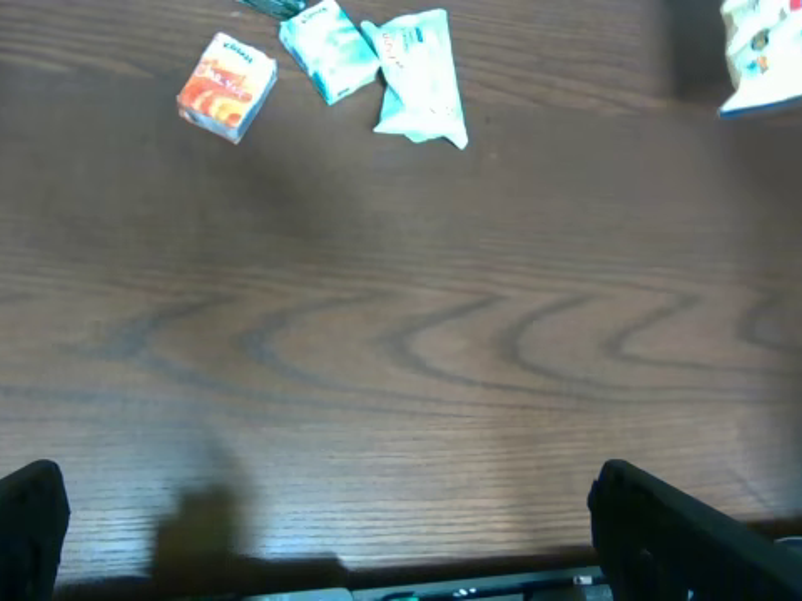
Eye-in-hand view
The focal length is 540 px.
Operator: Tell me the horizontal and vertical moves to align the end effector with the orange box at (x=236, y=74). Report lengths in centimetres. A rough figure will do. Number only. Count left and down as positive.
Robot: (+7, -5)
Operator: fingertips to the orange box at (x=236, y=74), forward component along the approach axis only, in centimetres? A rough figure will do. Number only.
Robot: 39
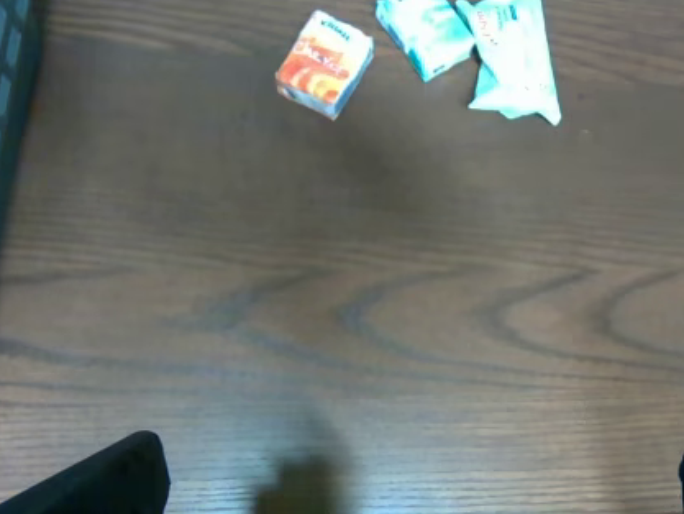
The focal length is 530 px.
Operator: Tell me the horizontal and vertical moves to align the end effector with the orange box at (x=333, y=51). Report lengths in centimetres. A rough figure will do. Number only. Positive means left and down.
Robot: (+7, -5)
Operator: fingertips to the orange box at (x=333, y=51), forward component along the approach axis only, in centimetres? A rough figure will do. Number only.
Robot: 39
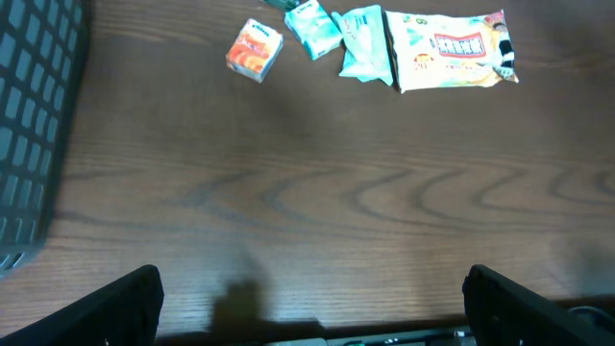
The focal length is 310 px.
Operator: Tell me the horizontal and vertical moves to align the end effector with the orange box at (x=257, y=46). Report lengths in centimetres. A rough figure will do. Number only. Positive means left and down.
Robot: (+7, -4)
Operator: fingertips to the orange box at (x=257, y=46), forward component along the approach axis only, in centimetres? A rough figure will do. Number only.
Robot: 38
